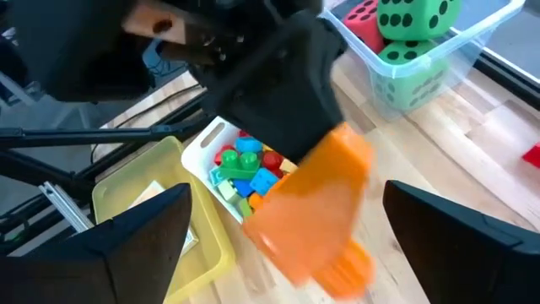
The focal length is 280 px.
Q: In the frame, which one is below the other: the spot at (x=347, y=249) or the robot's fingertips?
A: The spot at (x=347, y=249)
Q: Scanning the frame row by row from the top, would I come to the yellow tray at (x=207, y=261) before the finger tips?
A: No
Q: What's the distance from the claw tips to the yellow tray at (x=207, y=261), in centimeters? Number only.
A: 38.2
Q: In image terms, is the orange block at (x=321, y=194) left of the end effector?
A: No
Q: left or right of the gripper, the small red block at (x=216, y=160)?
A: left
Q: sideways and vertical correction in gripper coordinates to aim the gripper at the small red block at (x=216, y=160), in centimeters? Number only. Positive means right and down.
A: -10.3, 13.1
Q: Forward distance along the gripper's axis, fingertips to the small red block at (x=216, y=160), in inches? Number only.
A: 13.7
